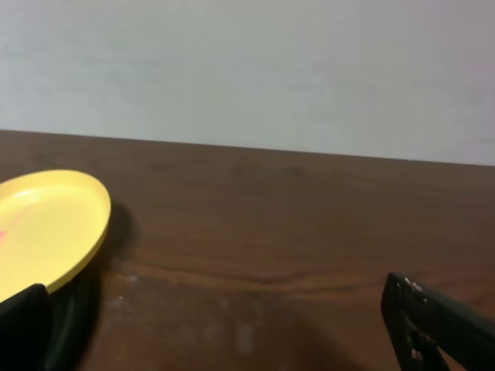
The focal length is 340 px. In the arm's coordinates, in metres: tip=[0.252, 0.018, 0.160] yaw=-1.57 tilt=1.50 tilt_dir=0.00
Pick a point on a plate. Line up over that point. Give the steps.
Plate: pixel (19, 240)
Spot straight below the gripper: below the image
Offset right in the image ≈ -0.190 m
Offset up in the image ≈ 0.205 m
Image right, in the arm's axes = (cos(yaw), sin(yaw)) = (cos(-1.57), sin(-1.57)) = (0.001, -1.000)
Image up, in the arm's axes = (-sin(yaw), cos(yaw)) = (1.000, 0.001)
Move = offset right * image right + offset up * image up = -0.190 * (0.001, -1.000) + 0.205 * (1.000, 0.001) = (0.205, 0.190) m
New position = tip + move = (0.252, 0.018) + (0.205, 0.190) = (0.457, 0.208) m
Distance to move = sqrt(0.205^2 + 0.190^2) = 0.280 m
Already lined up (within 0.02 m)? 0.280 >= 0.02, so no
